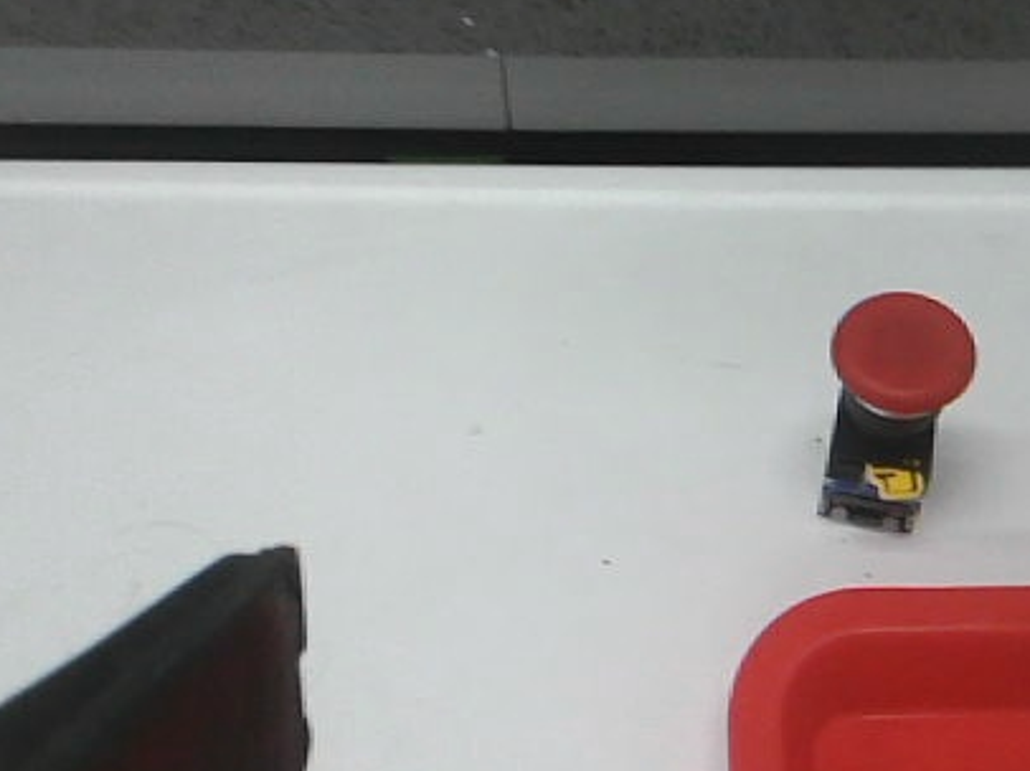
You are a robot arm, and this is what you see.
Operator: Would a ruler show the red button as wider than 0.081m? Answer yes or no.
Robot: no
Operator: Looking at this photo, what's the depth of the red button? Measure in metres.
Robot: Somewhere near 0.331m.
